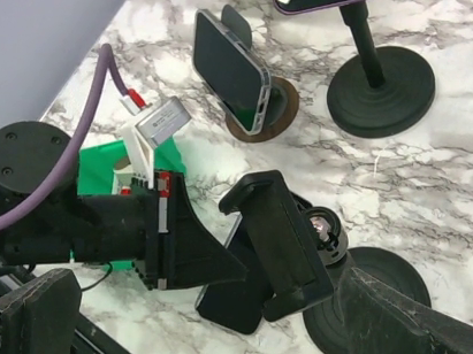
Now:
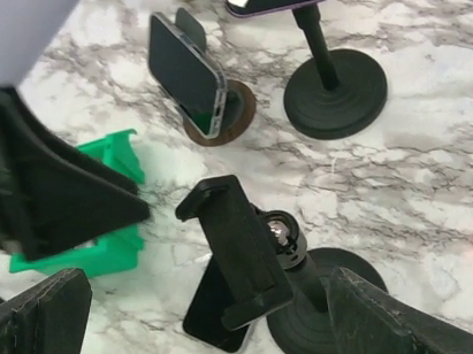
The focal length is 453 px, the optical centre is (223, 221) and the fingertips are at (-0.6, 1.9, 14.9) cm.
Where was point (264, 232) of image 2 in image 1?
[306, 228]
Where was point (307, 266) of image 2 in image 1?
[347, 262]
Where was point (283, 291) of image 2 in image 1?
[324, 286]
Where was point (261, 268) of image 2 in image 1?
[302, 263]
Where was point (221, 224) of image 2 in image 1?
[264, 219]
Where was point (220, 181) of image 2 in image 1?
[264, 175]
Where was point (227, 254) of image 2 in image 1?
[268, 248]
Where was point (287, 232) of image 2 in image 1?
[328, 229]
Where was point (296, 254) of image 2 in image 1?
[337, 251]
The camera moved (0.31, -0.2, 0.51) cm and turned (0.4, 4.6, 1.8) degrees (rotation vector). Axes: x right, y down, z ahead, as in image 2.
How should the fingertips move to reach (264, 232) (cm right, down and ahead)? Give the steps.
Match in image 1: (306, 228)
Lens distortion: small
With the camera's turn undone = (306, 228) rotated by (-0.4, -4.6, -1.8) degrees = (269, 229)
Parallax in x = 269 - 264 = 5 px, too small to triangulate
Estimated depth ~ 22.8 cm
Right of the camera = (x - centre x) * depth / focal length = (264 - 223) * 22.8 / 453 = 2.1 cm
Down from the camera = (y - centre y) * depth / focal length = (232 - 221) * 22.8 / 453 = 0.6 cm
Offset = (right, down, depth) - fingertips = (2.1, 0.6, 22.8) - (-0.6, 1.9, 14.9) = (2.7, -1.3, 7.9) cm
If I closed now, would that point be between the fingertips? no
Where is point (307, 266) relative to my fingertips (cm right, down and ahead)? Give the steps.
Match in image 1: (347, 262)
Lens distortion: small
With the camera's turn undone = (347, 262) rotated by (-0.4, -4.6, -1.8) degrees = (310, 261)
Parallax in y = 261 - 266 = -5 px, too small to triangulate
Estimated depth ~ 28.8 cm
Right of the camera = (x - centre x) * depth / focal length = (307 - 223) * 28.8 / 453 = 5.3 cm
Down from the camera = (y - centre y) * depth / focal length = (266 - 221) * 28.8 / 453 = 2.9 cm
Offset = (right, down, depth) - fingertips = (5.3, 2.9, 28.8) - (-0.6, 1.9, 14.9) = (5.9, 1.0, 13.9) cm
If I closed now, would that point be between the fingertips? no
